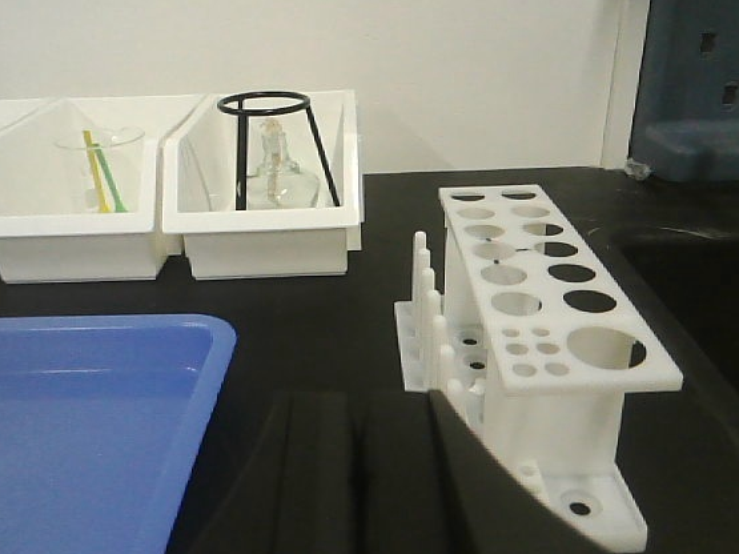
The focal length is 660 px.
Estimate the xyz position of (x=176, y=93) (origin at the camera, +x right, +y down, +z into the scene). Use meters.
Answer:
(-0.220, -0.210, 0.747)

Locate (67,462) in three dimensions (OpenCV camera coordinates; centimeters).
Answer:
(-16.4, 10.1, 35.9)

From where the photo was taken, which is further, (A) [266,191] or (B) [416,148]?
(B) [416,148]

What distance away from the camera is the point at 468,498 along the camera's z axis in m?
0.081

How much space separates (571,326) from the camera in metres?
0.292

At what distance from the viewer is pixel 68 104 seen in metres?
0.682

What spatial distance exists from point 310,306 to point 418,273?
0.113m

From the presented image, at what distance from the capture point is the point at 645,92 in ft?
2.380

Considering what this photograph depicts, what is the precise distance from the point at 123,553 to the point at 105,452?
75 mm

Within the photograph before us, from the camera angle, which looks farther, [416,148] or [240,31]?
[416,148]

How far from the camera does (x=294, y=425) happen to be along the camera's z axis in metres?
0.101

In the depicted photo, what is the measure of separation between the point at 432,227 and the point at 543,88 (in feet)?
0.797

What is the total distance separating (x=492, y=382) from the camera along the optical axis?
0.305 metres

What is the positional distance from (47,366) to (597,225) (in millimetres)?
483

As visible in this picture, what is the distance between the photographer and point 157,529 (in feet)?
0.911

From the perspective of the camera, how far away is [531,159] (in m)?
0.784

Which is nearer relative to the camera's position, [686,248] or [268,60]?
[686,248]

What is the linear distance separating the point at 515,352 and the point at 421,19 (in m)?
0.531

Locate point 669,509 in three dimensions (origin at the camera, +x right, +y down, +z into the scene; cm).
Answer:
(14.4, 11.1, 32.2)

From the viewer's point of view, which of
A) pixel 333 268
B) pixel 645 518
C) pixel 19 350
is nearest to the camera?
pixel 645 518

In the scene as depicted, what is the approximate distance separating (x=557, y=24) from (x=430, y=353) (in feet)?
1.652

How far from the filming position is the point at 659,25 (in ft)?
2.271

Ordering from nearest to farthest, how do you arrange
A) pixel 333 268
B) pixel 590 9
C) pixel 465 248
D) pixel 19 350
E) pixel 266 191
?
pixel 465 248 < pixel 19 350 < pixel 333 268 < pixel 266 191 < pixel 590 9
